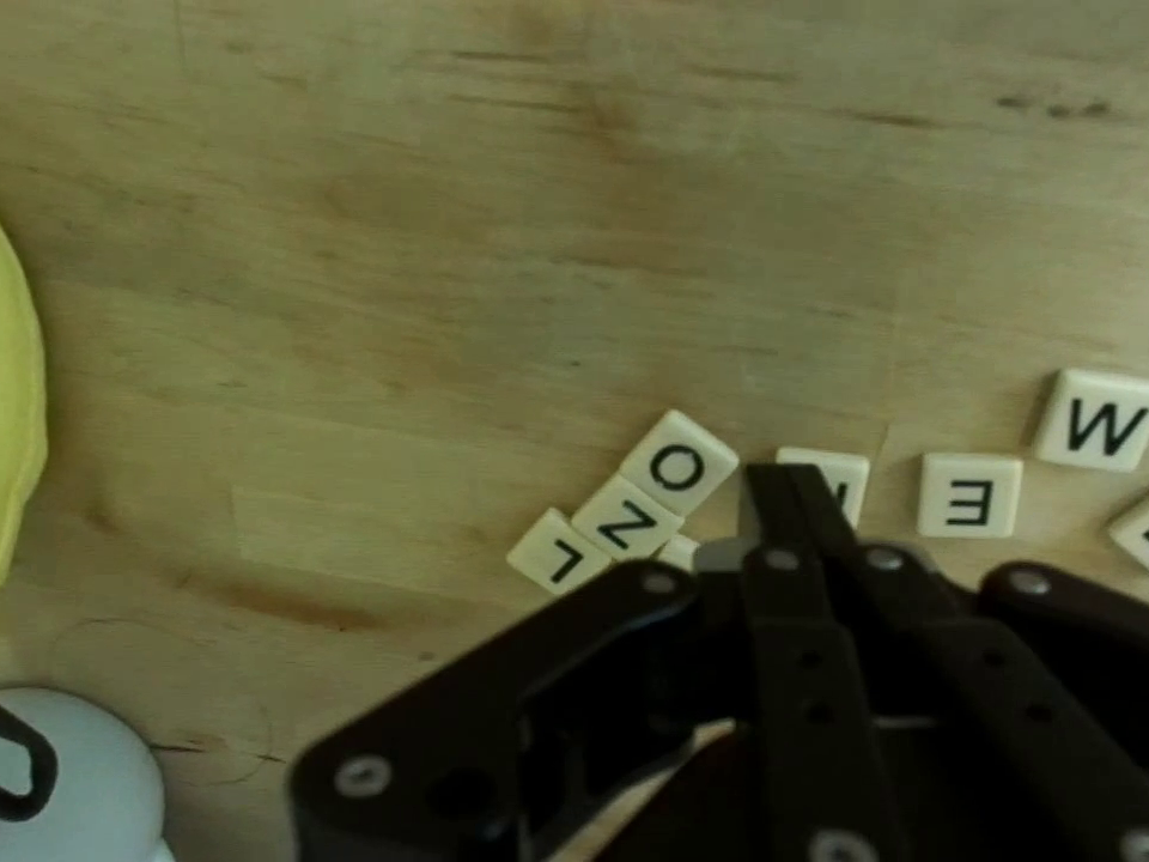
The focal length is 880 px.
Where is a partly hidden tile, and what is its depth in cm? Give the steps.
Pixel: (971, 483)
Opposite edges: (920, 494), (1017, 497)
Apparent size = sqrt((1017 - 920)^2 + (497 - 494)^2) = 97 px
Physical size ≈ 1.9 cm
Depth = focal length * physical size / apparent size = 880 * 1.9 / 97 = 17.2 cm
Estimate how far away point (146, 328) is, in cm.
19.3
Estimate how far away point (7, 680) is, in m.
0.264
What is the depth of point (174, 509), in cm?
21.9
